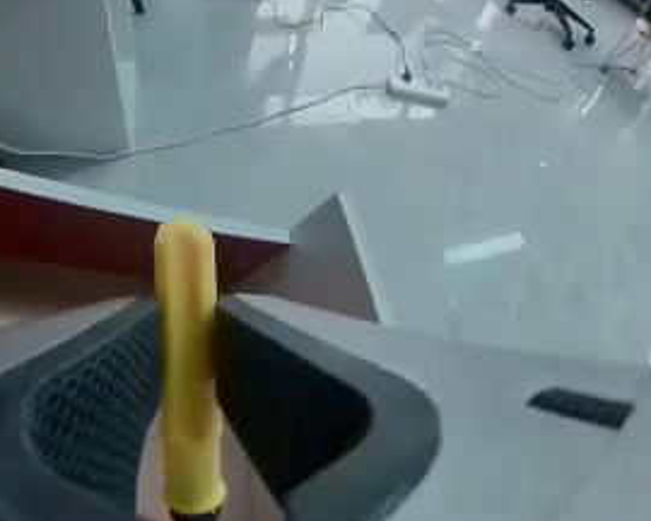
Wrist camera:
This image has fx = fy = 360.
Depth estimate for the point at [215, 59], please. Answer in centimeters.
117.0

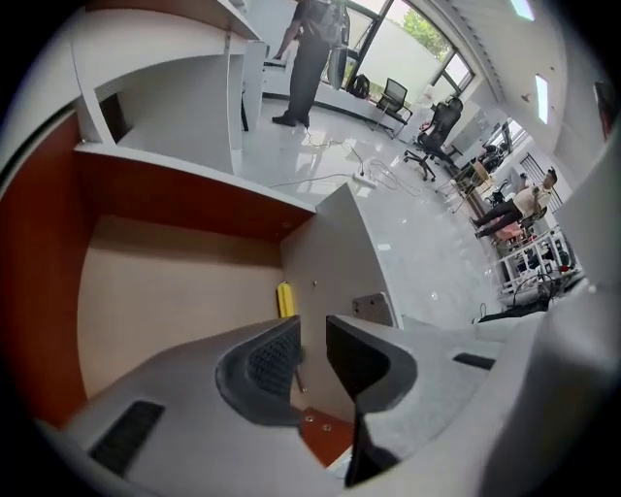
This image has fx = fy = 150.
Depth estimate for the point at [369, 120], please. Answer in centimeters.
249.7

